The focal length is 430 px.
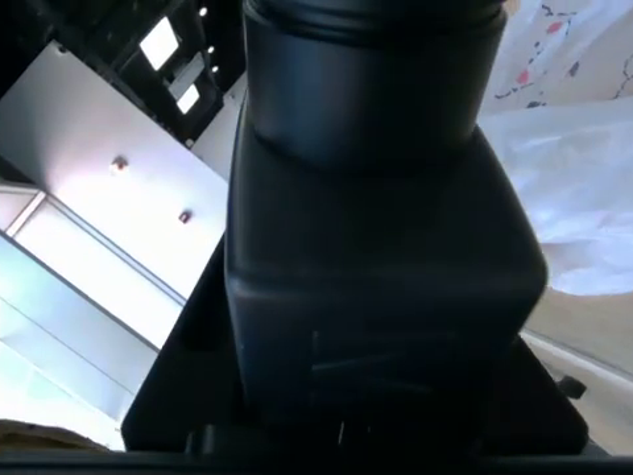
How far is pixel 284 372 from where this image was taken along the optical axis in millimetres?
62

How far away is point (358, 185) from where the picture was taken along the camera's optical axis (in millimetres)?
60

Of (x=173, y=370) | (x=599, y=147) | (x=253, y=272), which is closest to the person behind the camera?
(x=253, y=272)

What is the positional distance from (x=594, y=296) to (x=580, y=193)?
77mm

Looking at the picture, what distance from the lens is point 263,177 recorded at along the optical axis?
0.06 m

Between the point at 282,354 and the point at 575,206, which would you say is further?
the point at 575,206

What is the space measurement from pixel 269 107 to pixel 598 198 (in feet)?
0.81

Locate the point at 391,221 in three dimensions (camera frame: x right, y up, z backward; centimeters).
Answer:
(1.0, 0.2, -5.7)

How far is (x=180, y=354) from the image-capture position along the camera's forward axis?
2.99 inches

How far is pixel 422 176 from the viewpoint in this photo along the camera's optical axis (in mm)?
62

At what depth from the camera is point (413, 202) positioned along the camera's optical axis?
0.06 meters

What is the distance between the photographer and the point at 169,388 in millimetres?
71

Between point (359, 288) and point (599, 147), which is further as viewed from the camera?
point (599, 147)

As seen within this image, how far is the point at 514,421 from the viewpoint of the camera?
2.77 inches

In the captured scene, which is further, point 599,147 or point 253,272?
point 599,147

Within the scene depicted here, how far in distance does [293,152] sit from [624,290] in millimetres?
281

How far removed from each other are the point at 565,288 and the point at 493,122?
0.13m

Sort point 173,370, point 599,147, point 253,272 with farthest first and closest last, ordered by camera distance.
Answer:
point 599,147 > point 173,370 > point 253,272

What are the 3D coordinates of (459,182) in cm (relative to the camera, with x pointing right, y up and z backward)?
(2.0, 0.8, -6.1)

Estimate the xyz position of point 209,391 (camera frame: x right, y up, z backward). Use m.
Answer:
(-0.018, -0.026, -0.072)

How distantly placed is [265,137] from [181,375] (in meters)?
0.04

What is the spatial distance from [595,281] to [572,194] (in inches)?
2.76

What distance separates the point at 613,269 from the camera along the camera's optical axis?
274 mm
